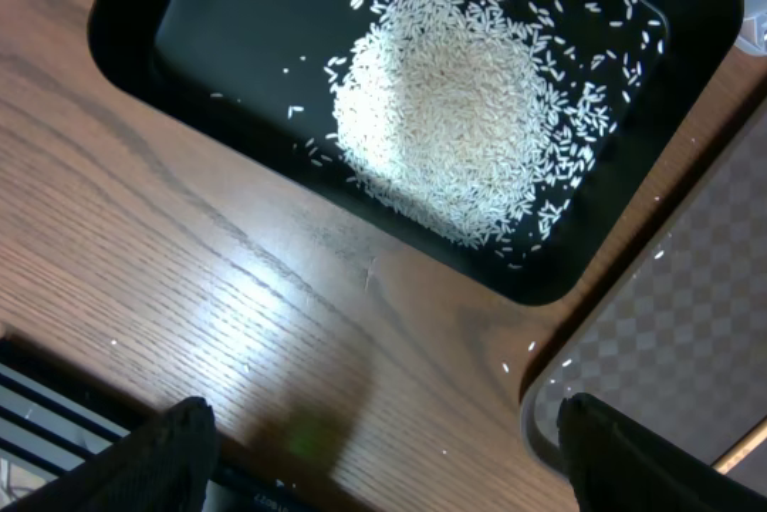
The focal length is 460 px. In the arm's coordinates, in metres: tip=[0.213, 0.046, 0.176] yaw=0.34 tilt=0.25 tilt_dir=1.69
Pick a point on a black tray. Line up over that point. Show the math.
Black tray: at (220, 47)
Where the gripper would land: (365, 244)
Error right in the image ≈ -0.078 m
Error up in the image ≈ 0.109 m
Image right, in the arm's axes = (cos(yaw), sin(yaw)) = (cos(0.34), sin(0.34)) = (0.943, 0.333)
Image up, in the arm's axes = (-sin(yaw), cos(yaw)) = (-0.333, 0.943)
Move = error right × image right + error up × image up = -0.078 × (0.943, 0.333) + 0.109 × (-0.333, 0.943) = (-0.110, 0.077) m
Goal = tip + move = (0.213, 0.046) + (-0.110, 0.077) = (0.103, 0.123) m
Distance to move = √((-0.110)² + 0.077²) = 0.134 m
Lined up before moving (within 0.02 m)? 0.134 ≥ 0.02, so no
